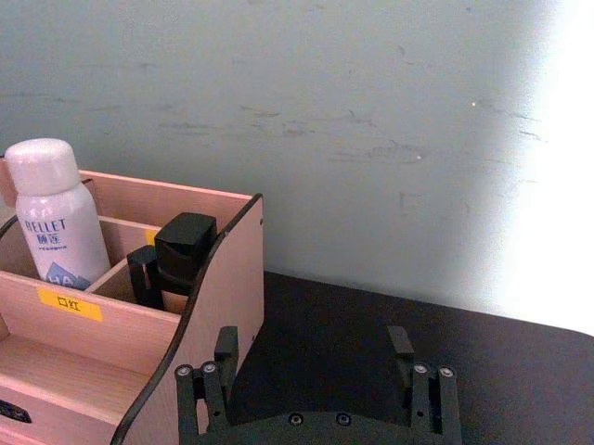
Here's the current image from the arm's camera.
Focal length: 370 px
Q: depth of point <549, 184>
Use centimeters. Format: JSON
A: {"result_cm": 32.4}
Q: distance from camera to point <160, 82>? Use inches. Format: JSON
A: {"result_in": 14.8}
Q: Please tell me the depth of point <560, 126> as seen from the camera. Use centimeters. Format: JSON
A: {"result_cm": 30.2}
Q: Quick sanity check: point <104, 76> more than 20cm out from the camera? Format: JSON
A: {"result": true}
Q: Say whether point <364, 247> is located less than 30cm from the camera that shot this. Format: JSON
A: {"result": false}
